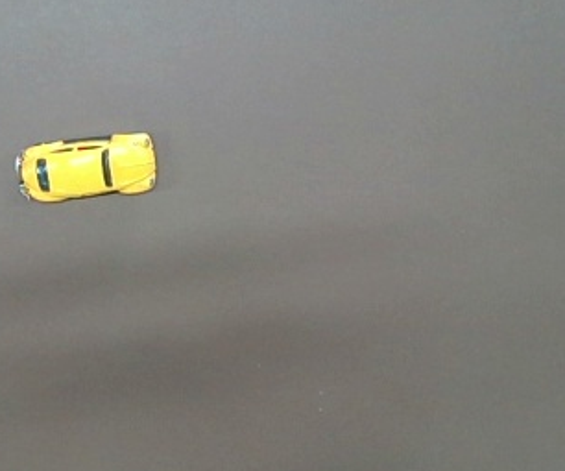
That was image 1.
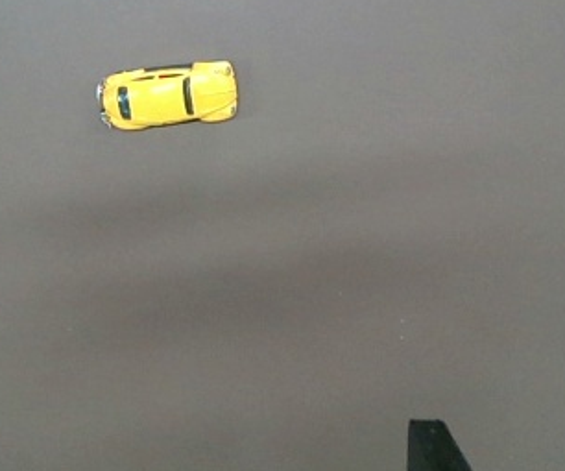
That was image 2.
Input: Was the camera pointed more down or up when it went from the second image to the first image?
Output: up
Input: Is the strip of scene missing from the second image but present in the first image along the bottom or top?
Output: top
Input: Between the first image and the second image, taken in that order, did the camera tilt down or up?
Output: down
